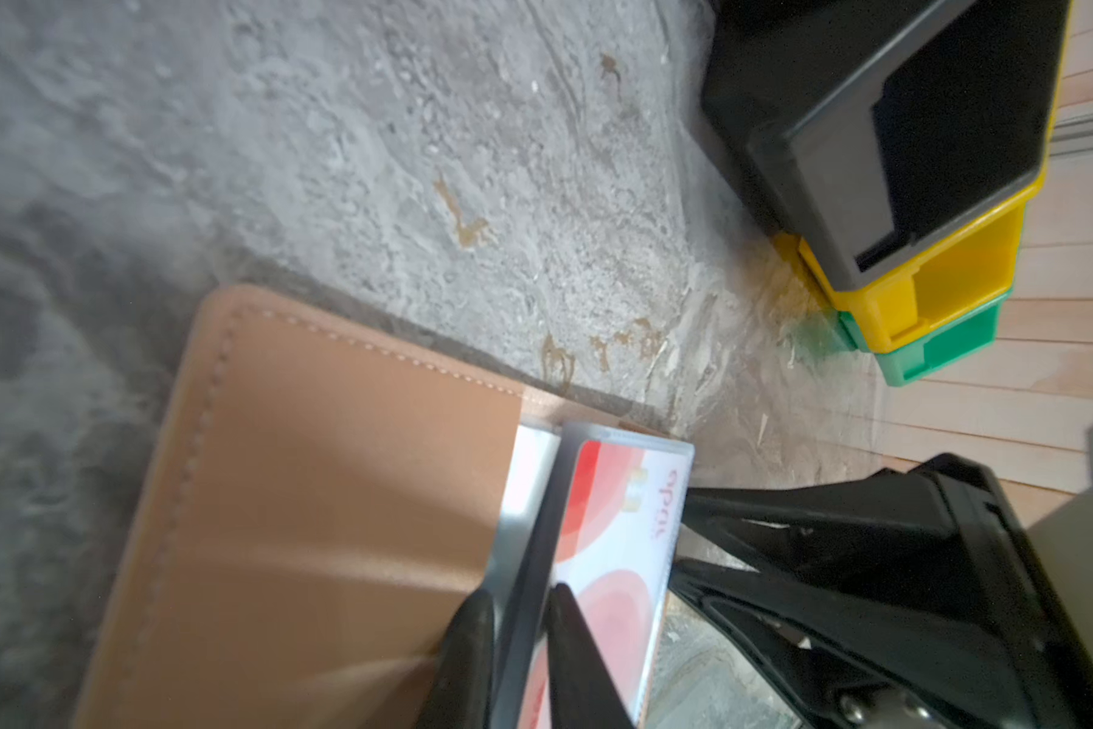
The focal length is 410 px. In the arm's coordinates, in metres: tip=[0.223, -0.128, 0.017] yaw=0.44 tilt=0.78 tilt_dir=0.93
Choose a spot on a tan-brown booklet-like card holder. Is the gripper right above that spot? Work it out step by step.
Tan-brown booklet-like card holder: at (325, 504)
Where the gripper would land: (514, 612)
Offset right in the picture ≈ -0.039 m
Offset up in the picture ≈ 0.036 m
Picture right, in the arm's axes = (cos(yaw), sin(yaw)) = (cos(0.44), sin(0.44)) = (0.905, 0.426)
Picture up, in the arm's axes = (-sin(yaw), cos(yaw)) = (-0.426, 0.905)
Move = offset right × picture right + offset up × picture up = -0.039 × (0.905, 0.426) + 0.036 × (-0.426, 0.905) = (-0.051, 0.016) m
New position = tip + move = (0.223, -0.128) + (-0.051, 0.016) = (0.172, -0.112) m
Distance to move = √((-0.051)² + 0.016²) = 0.053 m
Lined up (within 0.02 m)? 0.053 ≥ 0.02, so no
